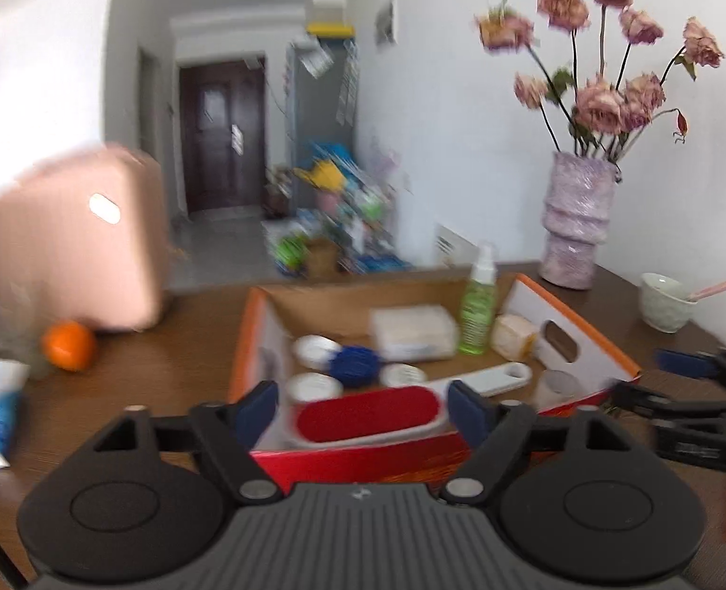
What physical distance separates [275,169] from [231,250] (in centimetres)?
153.6

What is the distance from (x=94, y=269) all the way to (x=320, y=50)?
9.373 ft

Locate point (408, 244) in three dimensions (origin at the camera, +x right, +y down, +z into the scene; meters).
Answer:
(0.254, -0.281, 1.938)

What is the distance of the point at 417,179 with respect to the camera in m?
1.756

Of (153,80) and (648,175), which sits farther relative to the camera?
(153,80)

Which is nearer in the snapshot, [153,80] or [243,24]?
[153,80]

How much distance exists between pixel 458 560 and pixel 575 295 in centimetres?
62.5

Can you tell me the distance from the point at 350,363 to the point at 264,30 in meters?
4.811

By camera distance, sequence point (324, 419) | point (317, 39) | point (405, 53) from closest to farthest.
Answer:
point (324, 419)
point (405, 53)
point (317, 39)

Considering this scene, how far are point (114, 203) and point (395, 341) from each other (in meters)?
0.365

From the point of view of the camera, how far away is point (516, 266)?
0.661 meters

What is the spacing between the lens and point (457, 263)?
4.632 feet

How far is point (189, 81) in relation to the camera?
11.510 feet

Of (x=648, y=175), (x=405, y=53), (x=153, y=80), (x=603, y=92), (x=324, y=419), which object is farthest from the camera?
(x=153, y=80)

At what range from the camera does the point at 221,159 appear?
13.420ft

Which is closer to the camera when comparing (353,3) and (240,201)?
(353,3)

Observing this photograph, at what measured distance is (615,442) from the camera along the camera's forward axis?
0.225 ft

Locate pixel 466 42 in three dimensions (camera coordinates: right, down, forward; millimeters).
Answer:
(409, -1002, 1091)

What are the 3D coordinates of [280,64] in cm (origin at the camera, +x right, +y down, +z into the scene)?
(-105.4, -295.5, 372.5)

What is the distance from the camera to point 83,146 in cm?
177.4

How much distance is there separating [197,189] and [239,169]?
624 mm

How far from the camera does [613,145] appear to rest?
44.0 cm

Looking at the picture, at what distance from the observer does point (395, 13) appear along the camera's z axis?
1620mm
